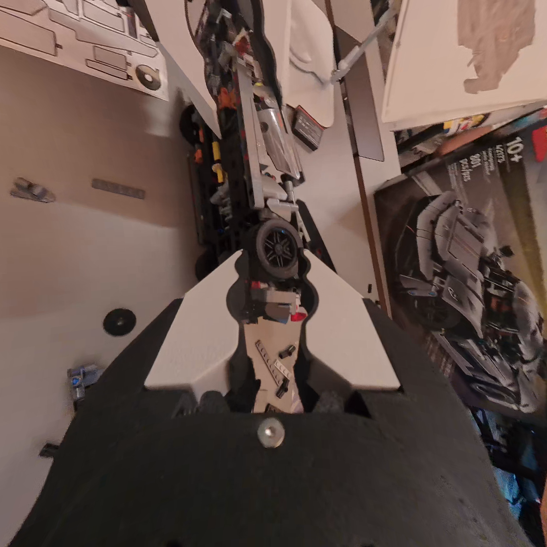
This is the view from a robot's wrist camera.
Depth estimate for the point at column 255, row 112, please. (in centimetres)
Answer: About 16.4 centimetres.
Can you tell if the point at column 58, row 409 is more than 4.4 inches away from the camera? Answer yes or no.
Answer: Yes.
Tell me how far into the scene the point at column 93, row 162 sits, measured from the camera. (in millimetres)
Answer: About 206 millimetres.
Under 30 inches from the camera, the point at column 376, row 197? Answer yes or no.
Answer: Yes.
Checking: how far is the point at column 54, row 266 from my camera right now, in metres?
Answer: About 0.184 metres.
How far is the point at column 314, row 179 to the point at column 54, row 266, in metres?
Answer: About 0.335 metres.
